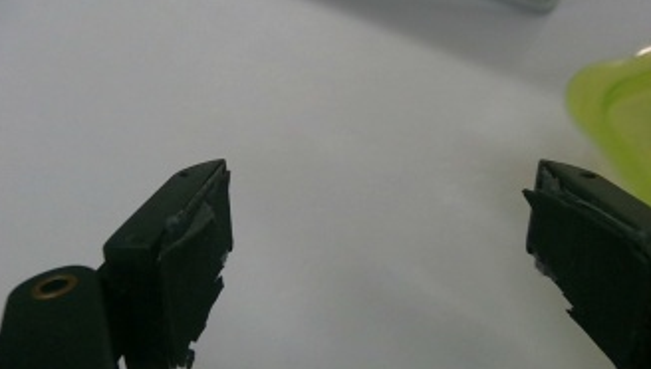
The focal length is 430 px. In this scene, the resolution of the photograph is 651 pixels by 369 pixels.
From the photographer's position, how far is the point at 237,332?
17.2cm

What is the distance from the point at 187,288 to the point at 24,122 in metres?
0.211

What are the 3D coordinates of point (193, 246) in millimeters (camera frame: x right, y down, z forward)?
(-23, 11, 78)

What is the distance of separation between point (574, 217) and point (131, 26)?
0.252 meters

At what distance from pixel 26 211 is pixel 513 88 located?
23.5 centimetres

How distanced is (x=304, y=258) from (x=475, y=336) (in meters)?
0.071

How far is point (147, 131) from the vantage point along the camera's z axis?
0.217 metres

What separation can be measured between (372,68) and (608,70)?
111 millimetres

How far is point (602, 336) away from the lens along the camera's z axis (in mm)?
76

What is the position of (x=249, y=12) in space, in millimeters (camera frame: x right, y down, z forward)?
(-43, -97, 241)

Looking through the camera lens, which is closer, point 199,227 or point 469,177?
point 199,227

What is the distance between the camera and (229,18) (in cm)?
24.1

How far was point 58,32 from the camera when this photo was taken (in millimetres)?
255

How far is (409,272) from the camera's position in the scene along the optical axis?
171mm

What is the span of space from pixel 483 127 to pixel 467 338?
0.296 feet

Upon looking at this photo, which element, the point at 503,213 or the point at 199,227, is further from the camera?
the point at 503,213

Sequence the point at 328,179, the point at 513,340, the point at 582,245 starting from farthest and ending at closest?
the point at 328,179
the point at 513,340
the point at 582,245

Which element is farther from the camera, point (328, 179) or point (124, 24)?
point (124, 24)

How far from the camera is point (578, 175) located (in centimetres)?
8.7

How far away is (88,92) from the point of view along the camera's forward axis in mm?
233

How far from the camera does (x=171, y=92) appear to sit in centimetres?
22.5

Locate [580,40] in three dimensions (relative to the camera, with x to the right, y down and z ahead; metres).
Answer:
(0.125, -0.070, 0.202)

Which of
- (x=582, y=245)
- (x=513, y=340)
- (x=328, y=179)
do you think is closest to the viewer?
(x=582, y=245)
